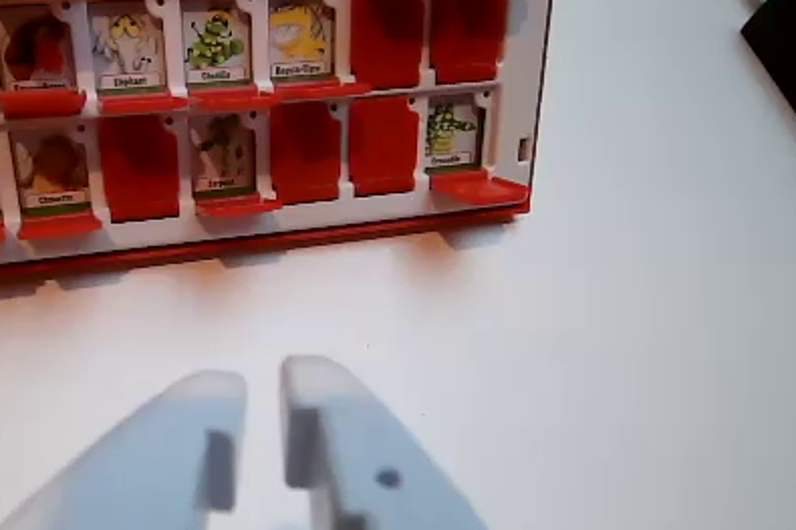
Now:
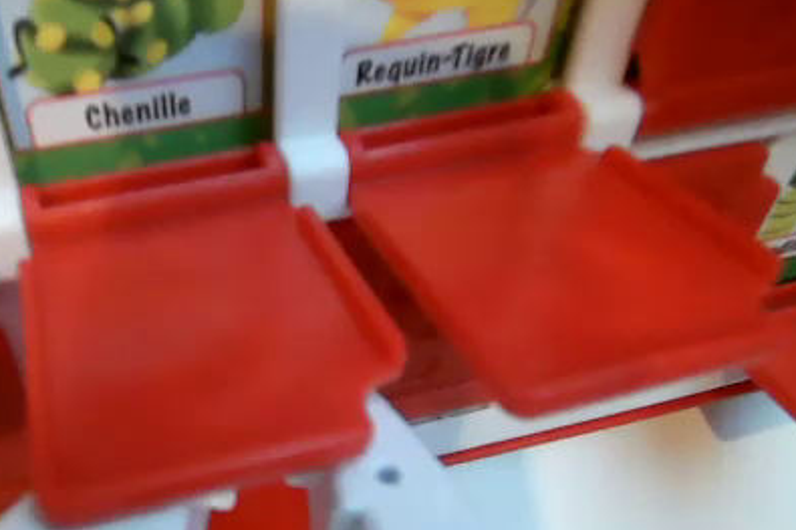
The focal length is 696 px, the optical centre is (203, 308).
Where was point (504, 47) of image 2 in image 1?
[317, 67]
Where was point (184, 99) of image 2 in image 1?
[228, 73]
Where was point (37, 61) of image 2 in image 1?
[192, 58]
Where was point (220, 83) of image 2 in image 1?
[238, 69]
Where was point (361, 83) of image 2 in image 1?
[277, 73]
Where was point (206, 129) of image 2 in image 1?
[234, 83]
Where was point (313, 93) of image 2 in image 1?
[263, 71]
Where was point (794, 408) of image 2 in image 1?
[445, 194]
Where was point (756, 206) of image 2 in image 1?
[411, 121]
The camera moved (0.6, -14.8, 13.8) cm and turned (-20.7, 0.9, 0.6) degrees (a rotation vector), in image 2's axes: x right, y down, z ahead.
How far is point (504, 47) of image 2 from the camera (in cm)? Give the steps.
Match in image 1: (317, 67)
Lens distortion: small
Without the rotation = (317, 67) rotated by (20.7, -0.9, -0.6) degrees = (326, -272)
Parallax in y = -272 − 47 = -319 px
Pixels from centre = -272 − 308 = -580 px
Depth = (focal length × move down − pixels from centre × move ahead) / parallax = (696 × (-14.8) − (-580) × 13.8) / (-319) = (-10300.8 − (-8004)) / (-319) = -2296.8 / (-319) = 7.2 cm
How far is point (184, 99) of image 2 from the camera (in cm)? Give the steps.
Match in image 1: (228, 73)
Lens distortion: small
Without the rotation = (228, 73) rotated by (20.7, -0.9, -0.6) degrees = (217, -263)
Parallax in y = -263 − 99 = -362 px
Pixels from centre = -263 − 308 = -571 px
Depth = (focal length × move down − pixels from centre × move ahead) / parallax = (696 × (-14.8) − (-571) × 13.8) / (-362) = (-10300.8 − (-7879.8)) / (-362) = -2421 / (-362) = 6.7 cm
